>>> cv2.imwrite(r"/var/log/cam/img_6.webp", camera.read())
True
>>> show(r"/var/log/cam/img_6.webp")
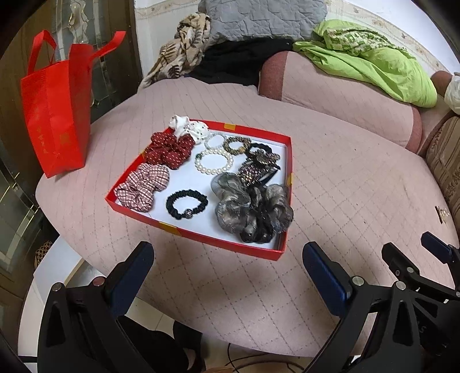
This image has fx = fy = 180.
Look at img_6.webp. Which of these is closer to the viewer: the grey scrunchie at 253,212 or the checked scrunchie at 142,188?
The grey scrunchie.

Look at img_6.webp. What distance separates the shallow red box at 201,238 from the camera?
213 millimetres.

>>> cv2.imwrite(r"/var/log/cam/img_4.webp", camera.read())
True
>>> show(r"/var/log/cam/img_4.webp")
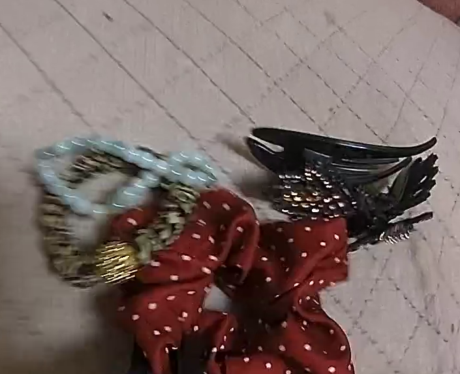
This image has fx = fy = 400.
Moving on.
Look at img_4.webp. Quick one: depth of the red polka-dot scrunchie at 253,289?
132 millimetres.

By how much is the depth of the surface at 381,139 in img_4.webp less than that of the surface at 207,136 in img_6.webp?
139 millimetres.

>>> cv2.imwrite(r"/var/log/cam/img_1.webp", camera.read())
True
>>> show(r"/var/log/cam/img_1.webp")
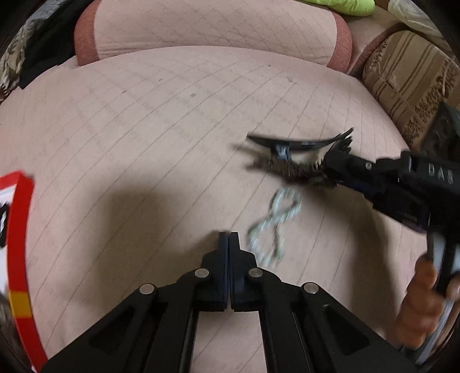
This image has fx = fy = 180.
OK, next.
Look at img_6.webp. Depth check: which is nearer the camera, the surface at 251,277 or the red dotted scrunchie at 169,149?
The surface at 251,277.

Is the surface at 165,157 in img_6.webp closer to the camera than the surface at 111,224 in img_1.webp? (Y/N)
N.

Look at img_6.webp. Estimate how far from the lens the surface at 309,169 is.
333 millimetres.

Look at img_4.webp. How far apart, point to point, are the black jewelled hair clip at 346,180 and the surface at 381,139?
89 millimetres.

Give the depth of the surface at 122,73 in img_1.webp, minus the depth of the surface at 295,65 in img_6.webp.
-322 millimetres.

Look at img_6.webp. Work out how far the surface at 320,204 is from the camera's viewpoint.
276 millimetres.

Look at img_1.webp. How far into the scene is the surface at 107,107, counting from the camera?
163 millimetres.

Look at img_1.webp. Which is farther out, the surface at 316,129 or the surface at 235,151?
The surface at 316,129.

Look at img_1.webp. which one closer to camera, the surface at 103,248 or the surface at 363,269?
The surface at 103,248.

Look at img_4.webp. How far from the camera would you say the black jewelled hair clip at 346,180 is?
160 millimetres.

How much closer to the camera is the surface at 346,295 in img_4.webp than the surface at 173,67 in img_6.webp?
498 millimetres.

